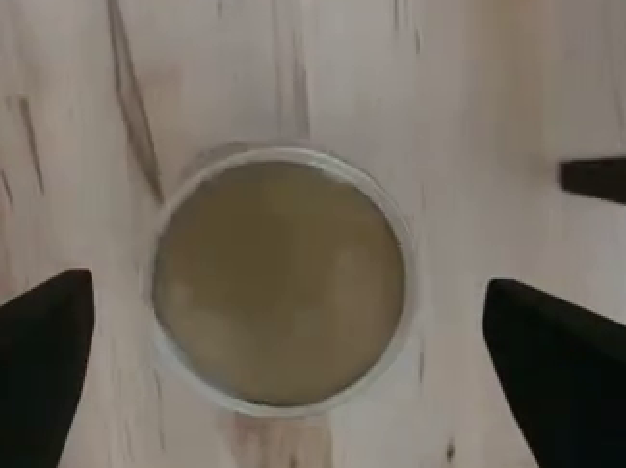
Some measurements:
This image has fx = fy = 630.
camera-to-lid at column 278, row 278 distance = 13.1 cm
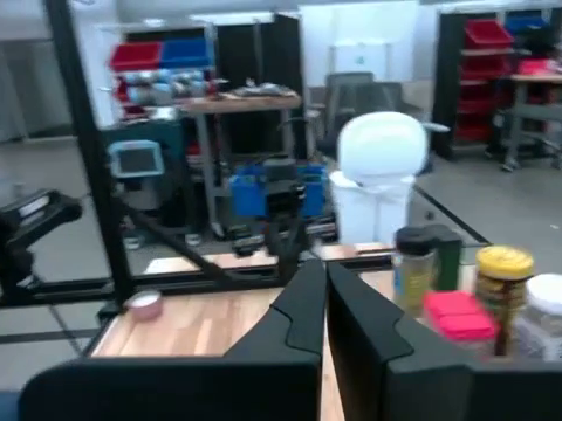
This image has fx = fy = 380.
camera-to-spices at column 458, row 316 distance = 33.3 cm
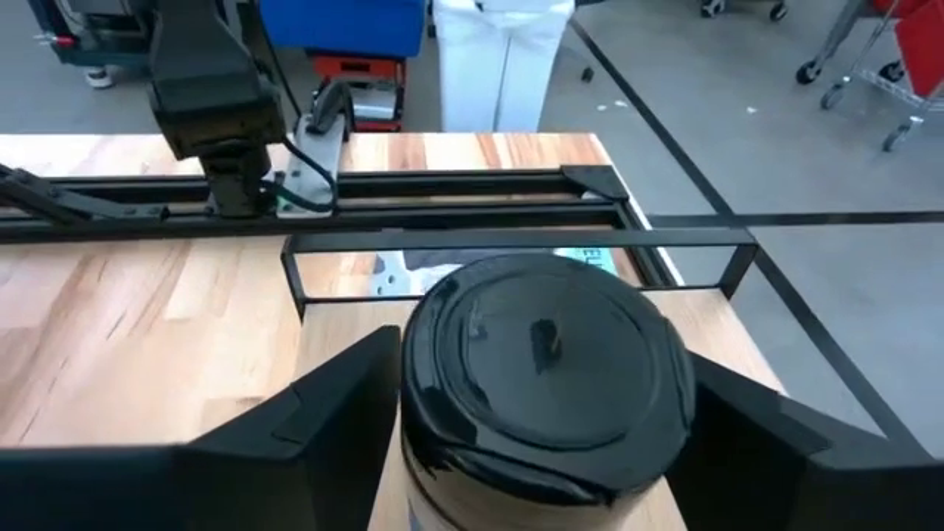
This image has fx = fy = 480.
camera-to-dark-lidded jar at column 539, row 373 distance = 7.3 cm
